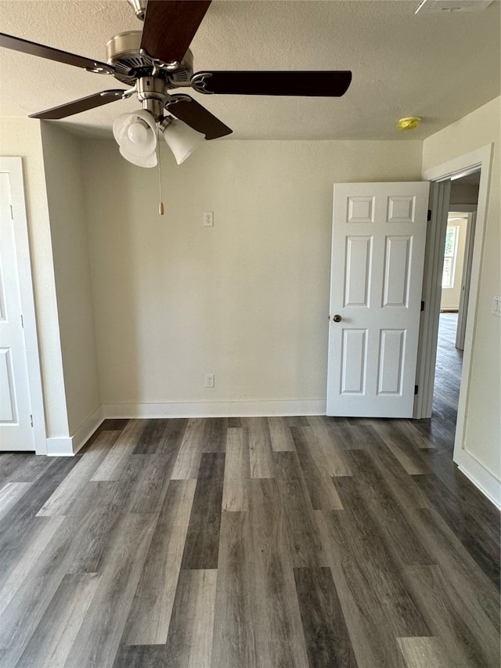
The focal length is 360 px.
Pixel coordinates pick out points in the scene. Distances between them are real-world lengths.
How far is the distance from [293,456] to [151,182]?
249 cm

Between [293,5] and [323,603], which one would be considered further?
[323,603]

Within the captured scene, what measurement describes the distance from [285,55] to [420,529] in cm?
248

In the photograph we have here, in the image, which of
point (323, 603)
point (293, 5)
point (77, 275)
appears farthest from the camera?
point (77, 275)

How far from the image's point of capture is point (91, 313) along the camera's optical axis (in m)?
3.19

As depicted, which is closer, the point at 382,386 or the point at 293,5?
the point at 293,5

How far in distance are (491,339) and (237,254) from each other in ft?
6.49

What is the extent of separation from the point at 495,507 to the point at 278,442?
4.79ft

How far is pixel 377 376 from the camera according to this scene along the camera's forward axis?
320cm

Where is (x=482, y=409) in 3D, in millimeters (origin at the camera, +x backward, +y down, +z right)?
(-2326, 484, 1494)

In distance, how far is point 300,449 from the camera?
282 centimetres

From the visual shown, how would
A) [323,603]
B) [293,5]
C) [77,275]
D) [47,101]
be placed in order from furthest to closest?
[77,275] > [47,101] > [323,603] > [293,5]

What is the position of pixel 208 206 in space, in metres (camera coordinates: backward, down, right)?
(-3.06, -1.08, -0.36)

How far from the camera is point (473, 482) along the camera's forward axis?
2367mm

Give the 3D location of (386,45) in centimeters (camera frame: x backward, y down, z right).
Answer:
(-158, -126, 59)

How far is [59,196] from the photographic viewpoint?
8.59 ft

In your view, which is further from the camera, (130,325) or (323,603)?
(130,325)

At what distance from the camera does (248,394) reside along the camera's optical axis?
11.1ft

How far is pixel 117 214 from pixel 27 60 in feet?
4.58

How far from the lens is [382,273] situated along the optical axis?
303cm

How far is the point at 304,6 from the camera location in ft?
4.36

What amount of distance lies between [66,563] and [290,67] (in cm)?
265

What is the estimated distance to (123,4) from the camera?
1.31m
